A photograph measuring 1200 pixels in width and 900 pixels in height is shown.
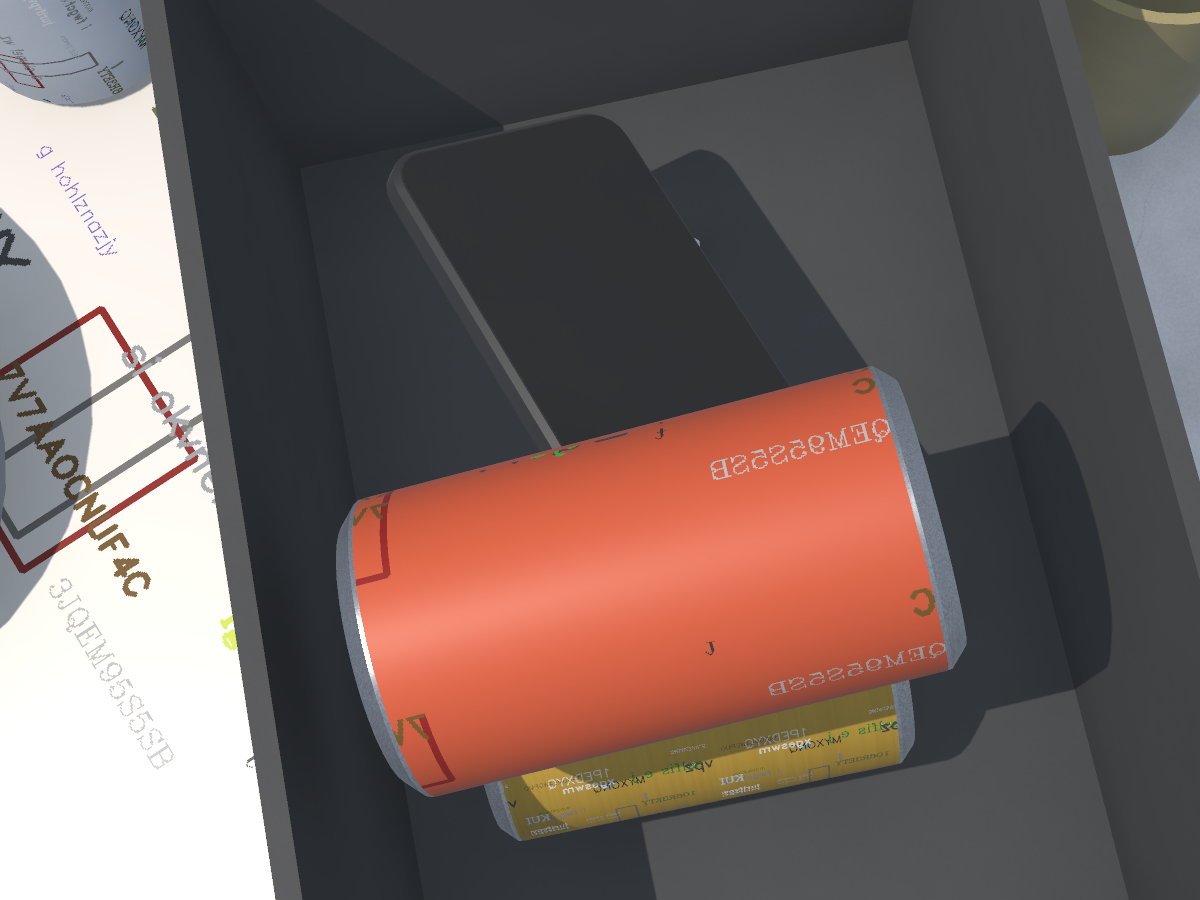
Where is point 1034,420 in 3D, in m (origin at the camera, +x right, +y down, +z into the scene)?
(0.116, -0.008, 0.558)

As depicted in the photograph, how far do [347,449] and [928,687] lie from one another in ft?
0.596

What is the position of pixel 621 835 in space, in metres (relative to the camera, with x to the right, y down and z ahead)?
(0.006, 0.107, 0.580)

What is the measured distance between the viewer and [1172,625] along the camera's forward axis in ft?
1.478

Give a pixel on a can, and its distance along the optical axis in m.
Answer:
(648, 584), 0.413 m

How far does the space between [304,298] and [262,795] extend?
0.203m

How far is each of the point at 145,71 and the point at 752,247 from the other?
19.5 centimetres

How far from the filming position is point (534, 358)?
0.502 m

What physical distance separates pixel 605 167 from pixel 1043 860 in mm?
223

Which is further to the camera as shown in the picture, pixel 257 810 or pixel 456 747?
pixel 257 810

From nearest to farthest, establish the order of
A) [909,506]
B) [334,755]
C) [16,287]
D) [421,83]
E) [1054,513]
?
1. [909,506]
2. [334,755]
3. [1054,513]
4. [421,83]
5. [16,287]

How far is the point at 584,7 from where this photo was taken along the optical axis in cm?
57.3

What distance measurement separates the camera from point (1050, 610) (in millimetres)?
587

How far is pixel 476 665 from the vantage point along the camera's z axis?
0.417m

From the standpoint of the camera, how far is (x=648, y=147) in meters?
0.631

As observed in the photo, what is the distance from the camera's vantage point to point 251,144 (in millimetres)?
552

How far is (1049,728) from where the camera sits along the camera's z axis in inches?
22.79

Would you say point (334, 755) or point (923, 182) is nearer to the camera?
point (334, 755)
